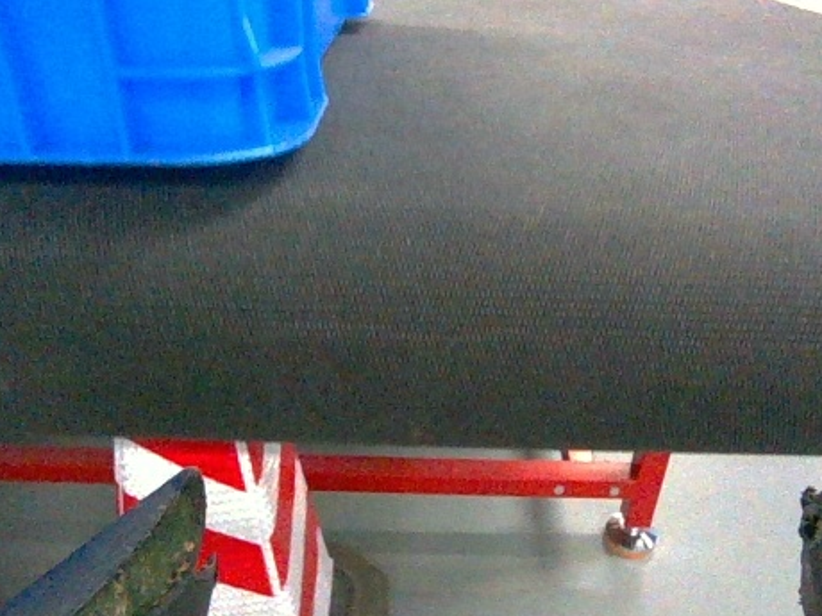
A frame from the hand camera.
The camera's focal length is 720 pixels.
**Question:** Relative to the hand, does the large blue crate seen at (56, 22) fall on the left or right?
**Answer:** left

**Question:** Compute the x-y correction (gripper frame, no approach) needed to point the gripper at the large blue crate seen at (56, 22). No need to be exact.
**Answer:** left 11 cm, then up 5 cm

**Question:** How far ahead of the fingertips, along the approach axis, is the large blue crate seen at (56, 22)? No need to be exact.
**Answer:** 12 cm

